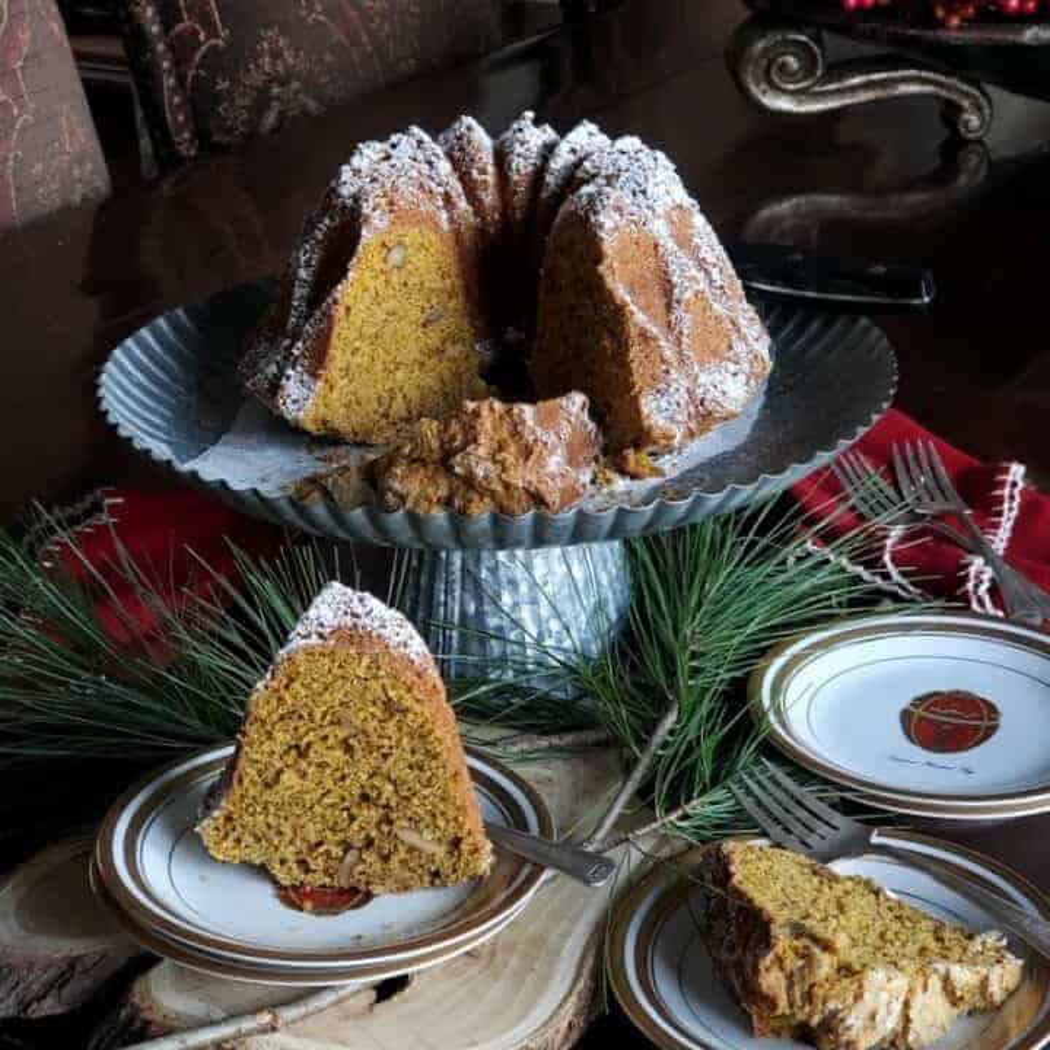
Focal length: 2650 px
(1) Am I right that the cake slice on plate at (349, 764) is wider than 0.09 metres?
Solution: yes
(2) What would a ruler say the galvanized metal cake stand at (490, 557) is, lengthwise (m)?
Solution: 0.318 metres
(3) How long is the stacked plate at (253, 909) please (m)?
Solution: 0.157 metres
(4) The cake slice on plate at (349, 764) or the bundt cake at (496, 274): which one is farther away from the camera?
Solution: the bundt cake
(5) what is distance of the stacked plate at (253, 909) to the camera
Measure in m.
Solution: 0.961 metres
